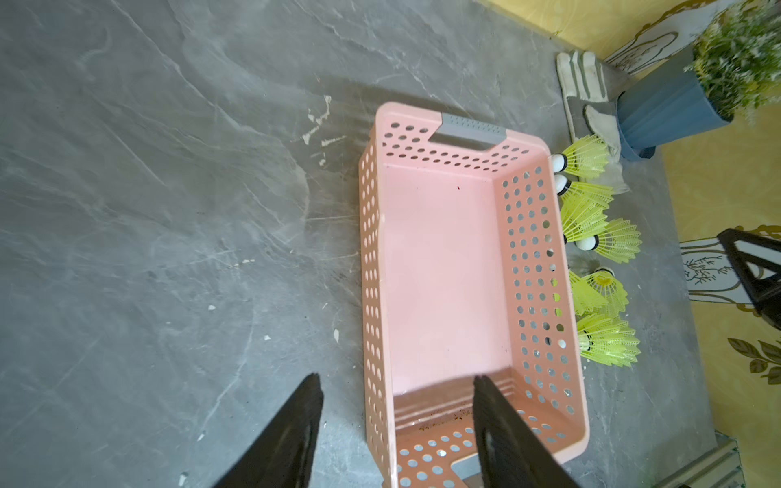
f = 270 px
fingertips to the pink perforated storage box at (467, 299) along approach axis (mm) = 197
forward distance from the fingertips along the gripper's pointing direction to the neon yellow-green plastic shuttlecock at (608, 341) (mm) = 191
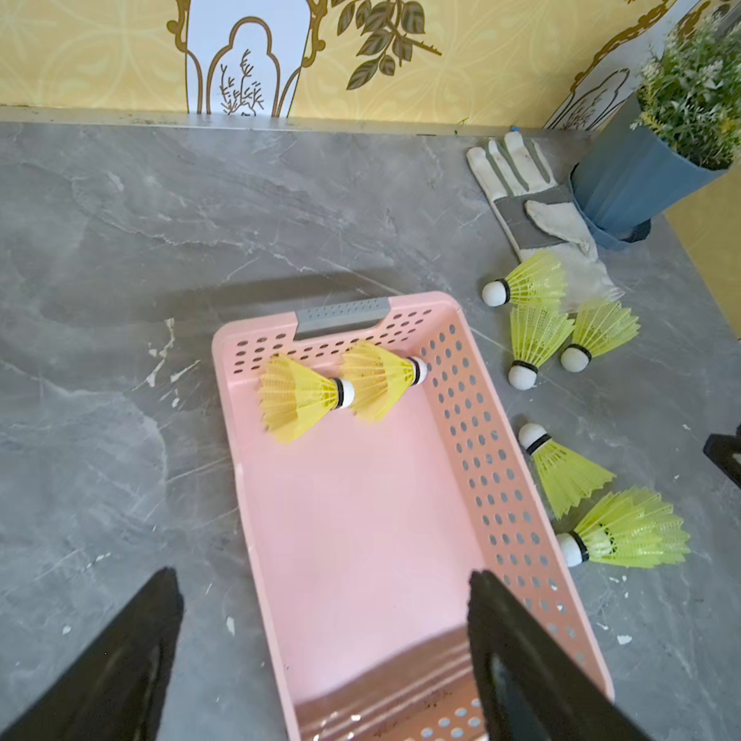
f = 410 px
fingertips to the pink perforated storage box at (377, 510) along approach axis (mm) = 198
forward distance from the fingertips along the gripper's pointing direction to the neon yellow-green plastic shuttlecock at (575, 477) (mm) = 228
